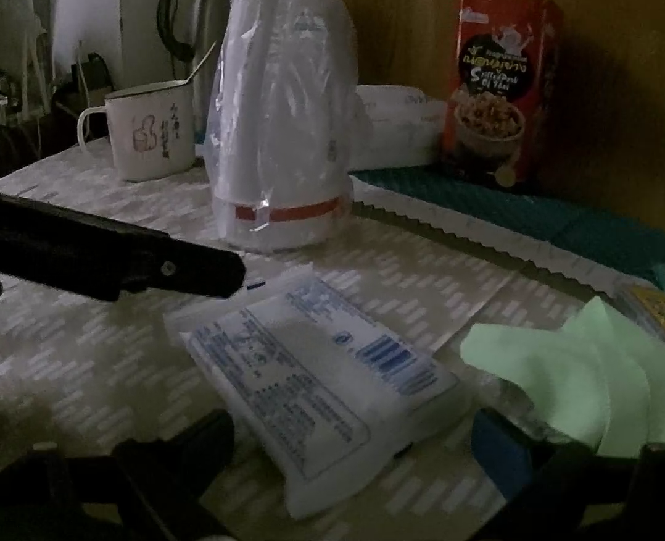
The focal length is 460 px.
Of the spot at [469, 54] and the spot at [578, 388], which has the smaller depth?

The spot at [578, 388]

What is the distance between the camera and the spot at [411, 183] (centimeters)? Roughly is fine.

About 38 cm

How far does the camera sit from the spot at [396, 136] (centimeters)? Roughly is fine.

About 39 cm

